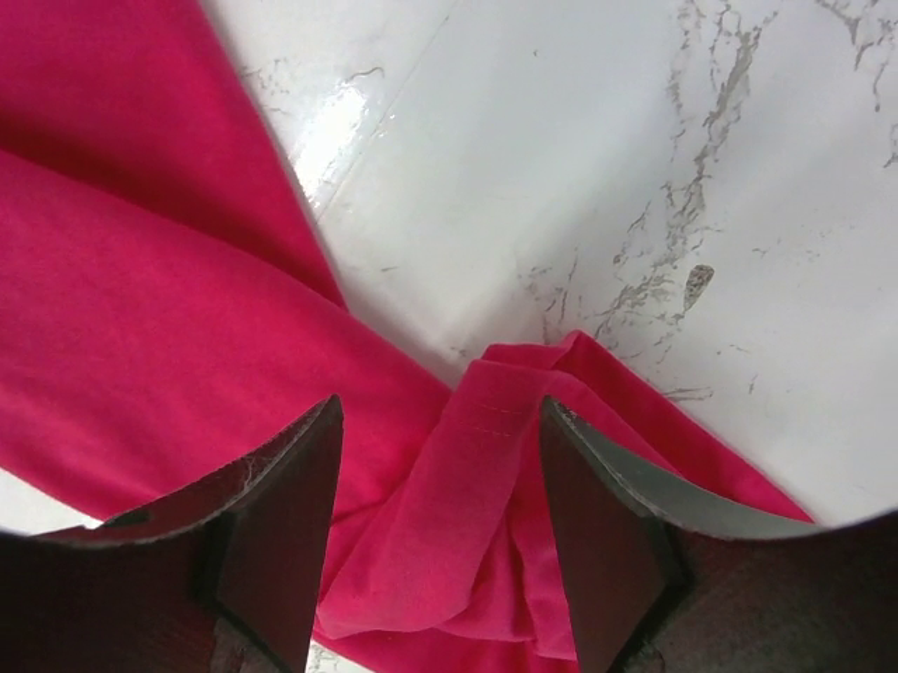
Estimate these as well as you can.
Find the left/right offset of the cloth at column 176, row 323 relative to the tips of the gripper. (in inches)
3.3 in left
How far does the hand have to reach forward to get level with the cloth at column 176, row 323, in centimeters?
3.7 cm
